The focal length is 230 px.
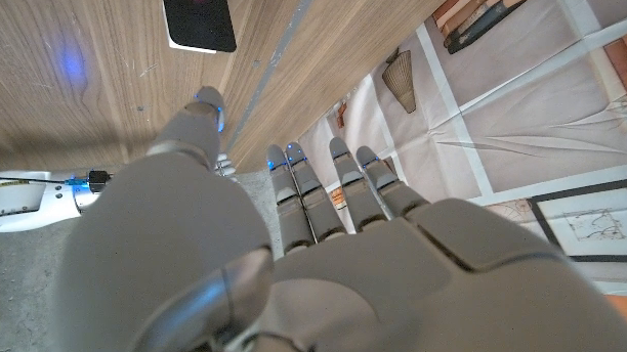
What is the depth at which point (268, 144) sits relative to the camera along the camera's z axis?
0.79 meters

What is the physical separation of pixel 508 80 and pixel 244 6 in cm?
41.2

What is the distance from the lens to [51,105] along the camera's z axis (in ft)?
1.12

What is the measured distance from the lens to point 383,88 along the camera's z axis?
1.814ft

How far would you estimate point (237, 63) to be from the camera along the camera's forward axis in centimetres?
39.4

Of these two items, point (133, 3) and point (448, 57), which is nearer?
point (133, 3)

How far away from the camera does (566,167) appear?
0.34 metres

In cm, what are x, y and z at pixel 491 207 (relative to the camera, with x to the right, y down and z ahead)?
(31.5, 5.1, 42.0)

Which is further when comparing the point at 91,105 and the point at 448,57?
the point at 448,57

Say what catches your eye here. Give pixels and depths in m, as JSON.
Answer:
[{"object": "black keycard holder", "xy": [199, 17], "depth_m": 0.228}]

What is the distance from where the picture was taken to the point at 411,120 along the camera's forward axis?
511 millimetres

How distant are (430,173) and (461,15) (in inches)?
10.42

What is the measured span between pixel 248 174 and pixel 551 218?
93.7 centimetres

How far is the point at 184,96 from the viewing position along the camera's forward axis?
42.7 centimetres

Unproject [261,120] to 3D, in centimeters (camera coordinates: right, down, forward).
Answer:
(-14.1, -13.8, 61.2)

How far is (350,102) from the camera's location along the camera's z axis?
63.7cm

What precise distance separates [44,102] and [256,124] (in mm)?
387

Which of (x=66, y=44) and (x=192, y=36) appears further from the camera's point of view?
(x=66, y=44)
